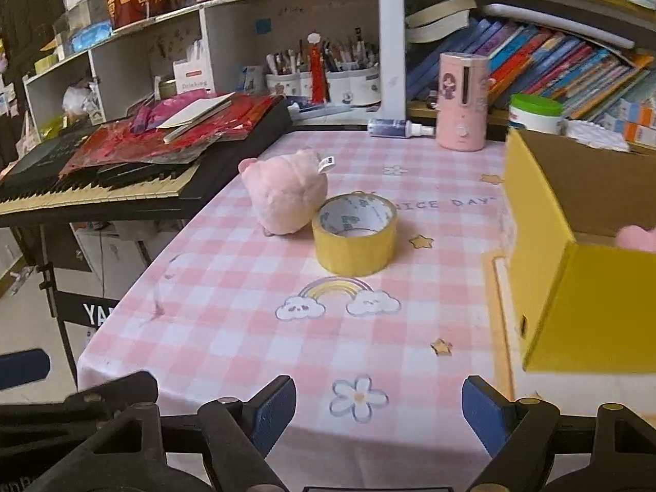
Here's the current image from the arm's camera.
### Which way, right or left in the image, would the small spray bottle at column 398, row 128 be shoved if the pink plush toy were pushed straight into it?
Right

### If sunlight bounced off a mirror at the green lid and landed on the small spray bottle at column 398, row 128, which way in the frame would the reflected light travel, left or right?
Left

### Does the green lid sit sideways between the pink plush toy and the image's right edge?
Yes

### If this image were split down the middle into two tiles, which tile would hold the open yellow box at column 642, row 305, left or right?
Right

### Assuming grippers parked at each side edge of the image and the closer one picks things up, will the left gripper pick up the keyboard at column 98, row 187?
Yes

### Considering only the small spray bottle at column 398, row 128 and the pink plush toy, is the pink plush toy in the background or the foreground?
The foreground

